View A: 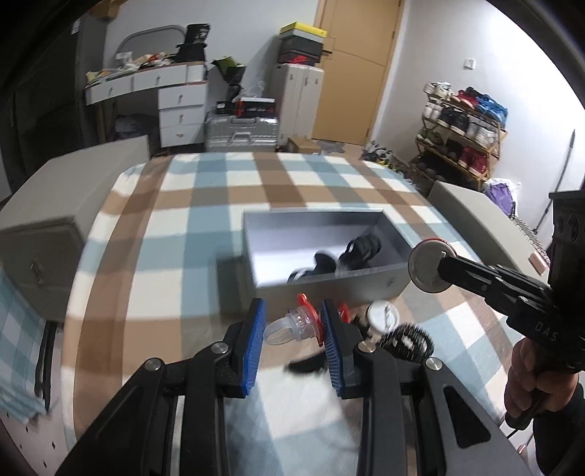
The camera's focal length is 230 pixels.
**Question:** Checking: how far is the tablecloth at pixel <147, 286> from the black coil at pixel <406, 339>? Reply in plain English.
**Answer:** My estimate is 27.9 centimeters.

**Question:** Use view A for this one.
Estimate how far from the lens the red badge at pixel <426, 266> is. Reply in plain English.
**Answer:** Its depth is about 14.9 centimeters.

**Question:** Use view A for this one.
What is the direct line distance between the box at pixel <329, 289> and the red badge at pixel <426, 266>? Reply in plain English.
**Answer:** I'd say 8.7 centimeters.

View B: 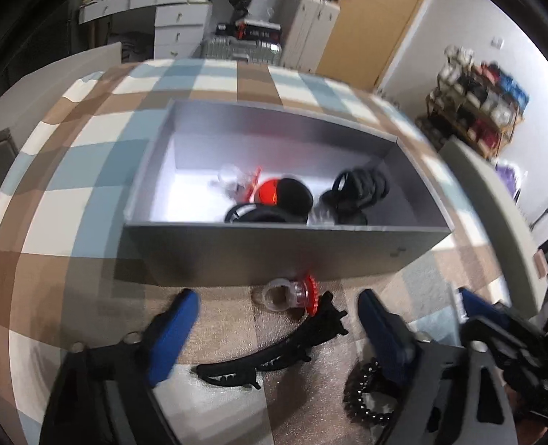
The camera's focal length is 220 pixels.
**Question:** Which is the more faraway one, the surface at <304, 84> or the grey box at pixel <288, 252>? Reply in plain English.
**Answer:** It would be the surface at <304, 84>.

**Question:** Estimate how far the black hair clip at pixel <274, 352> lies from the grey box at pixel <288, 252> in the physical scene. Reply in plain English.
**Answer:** Looks like 5.5 centimeters.

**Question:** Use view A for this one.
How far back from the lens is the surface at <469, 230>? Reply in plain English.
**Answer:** About 41.1 centimeters from the camera.

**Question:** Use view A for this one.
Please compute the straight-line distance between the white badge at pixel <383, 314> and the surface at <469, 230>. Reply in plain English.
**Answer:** Looks like 38.2 centimeters.

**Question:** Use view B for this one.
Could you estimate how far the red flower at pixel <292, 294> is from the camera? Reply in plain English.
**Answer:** Its depth is about 12.0 centimeters.

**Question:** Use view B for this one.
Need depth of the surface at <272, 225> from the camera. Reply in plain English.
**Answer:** That's 8.1 centimeters.

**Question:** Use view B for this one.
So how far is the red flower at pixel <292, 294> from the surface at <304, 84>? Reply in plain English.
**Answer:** ~38.6 centimeters

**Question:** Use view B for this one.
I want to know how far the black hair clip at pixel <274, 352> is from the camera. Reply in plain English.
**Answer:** 10.4 centimeters, roughly.

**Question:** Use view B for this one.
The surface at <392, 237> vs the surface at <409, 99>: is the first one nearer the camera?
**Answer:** yes

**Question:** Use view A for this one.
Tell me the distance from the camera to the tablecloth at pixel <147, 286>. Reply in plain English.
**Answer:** 21.0 centimeters.

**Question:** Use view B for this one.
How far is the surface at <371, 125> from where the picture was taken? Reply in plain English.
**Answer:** The camera is 33.0 centimeters from the surface at <371, 125>.

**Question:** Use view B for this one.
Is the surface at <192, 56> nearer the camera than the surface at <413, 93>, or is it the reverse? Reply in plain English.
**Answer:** The surface at <192, 56> is closer to the camera.

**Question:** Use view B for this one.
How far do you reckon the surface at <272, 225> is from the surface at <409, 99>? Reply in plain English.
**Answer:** Somewhere around 229.7 centimeters.

